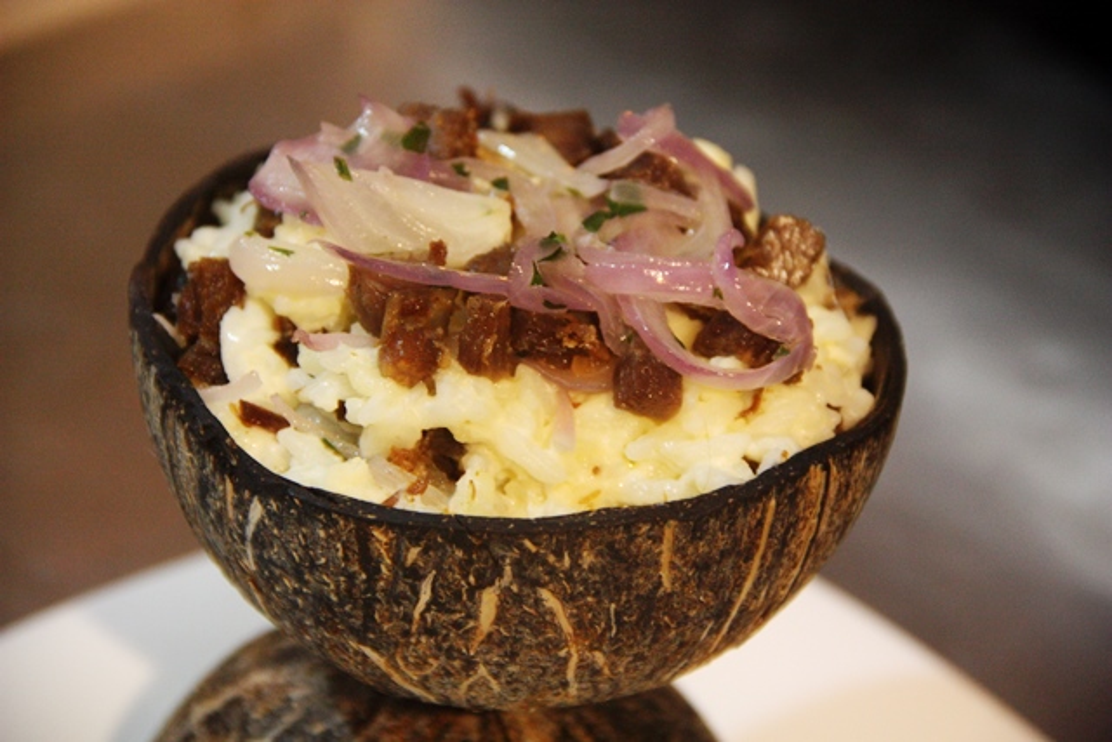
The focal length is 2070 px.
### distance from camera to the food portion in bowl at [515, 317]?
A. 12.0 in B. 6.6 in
A

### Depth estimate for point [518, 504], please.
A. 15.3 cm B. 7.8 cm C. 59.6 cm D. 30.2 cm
D

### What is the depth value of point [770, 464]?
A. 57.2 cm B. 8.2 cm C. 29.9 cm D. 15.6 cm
C

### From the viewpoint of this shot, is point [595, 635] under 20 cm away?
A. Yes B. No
B

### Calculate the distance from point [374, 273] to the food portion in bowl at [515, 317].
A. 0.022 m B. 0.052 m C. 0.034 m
A

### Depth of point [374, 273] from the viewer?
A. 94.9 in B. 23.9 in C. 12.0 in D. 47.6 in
C

